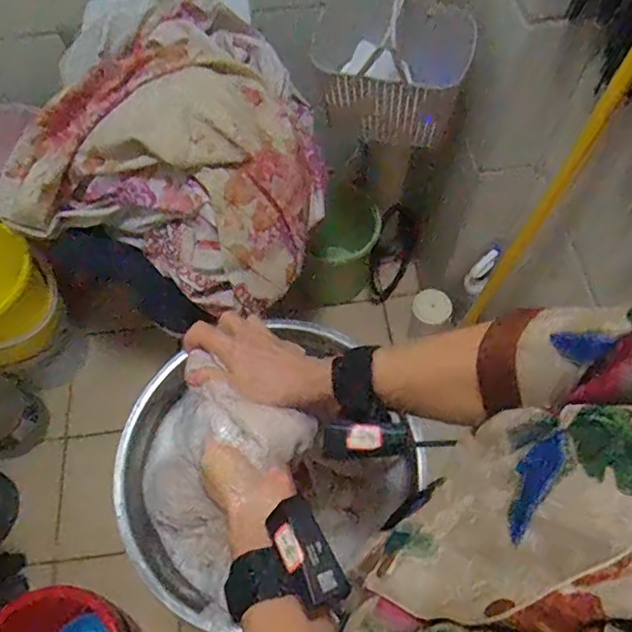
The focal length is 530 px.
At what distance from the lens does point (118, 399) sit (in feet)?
5.399

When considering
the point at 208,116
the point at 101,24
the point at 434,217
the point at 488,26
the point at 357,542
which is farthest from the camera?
the point at 434,217

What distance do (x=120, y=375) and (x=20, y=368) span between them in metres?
0.308

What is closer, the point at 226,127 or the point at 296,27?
the point at 226,127

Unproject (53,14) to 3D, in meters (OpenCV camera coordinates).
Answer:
(-0.706, -0.811, 1.428)

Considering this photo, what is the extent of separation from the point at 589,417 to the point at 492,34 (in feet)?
2.898

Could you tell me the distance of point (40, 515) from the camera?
4.672ft

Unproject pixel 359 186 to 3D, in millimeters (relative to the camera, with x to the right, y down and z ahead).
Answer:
(112, -337, 1376)

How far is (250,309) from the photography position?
0.943m

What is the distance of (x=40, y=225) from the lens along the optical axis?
3.245 feet

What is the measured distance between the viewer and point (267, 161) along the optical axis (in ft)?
2.901

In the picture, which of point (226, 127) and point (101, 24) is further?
point (101, 24)

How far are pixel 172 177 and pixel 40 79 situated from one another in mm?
950

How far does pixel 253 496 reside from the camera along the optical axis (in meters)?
0.422

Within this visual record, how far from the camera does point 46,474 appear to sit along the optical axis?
57.76 inches

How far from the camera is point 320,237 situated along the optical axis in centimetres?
155.7

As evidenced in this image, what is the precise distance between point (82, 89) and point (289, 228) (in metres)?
0.463

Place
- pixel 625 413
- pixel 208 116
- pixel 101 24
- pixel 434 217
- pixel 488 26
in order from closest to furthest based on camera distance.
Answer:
pixel 625 413, pixel 208 116, pixel 488 26, pixel 101 24, pixel 434 217

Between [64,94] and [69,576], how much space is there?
1111 mm

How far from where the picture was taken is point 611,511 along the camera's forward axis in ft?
0.746

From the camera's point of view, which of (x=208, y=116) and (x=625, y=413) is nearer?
(x=625, y=413)

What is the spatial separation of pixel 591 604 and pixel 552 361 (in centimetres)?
17.2

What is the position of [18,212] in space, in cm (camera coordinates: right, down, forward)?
(-54.9, -19.1, 98.0)
